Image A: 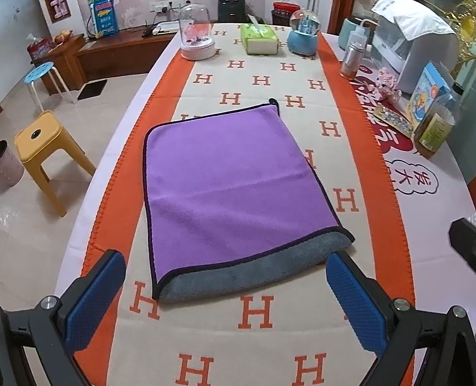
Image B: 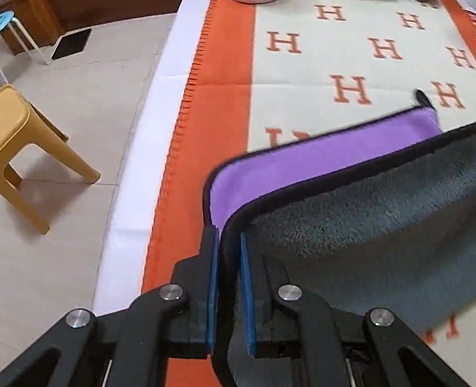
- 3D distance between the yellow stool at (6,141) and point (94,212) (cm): 47.1
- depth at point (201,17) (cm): 40.2
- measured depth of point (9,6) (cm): 126.9
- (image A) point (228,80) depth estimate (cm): 56.6
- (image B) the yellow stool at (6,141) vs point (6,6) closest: yellow stool at (6,141)
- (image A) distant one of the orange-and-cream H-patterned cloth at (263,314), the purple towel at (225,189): purple towel
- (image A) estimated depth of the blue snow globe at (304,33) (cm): 60.3
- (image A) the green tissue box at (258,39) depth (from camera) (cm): 60.1
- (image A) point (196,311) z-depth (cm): 29.0
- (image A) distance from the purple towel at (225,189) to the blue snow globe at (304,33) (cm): 57.8
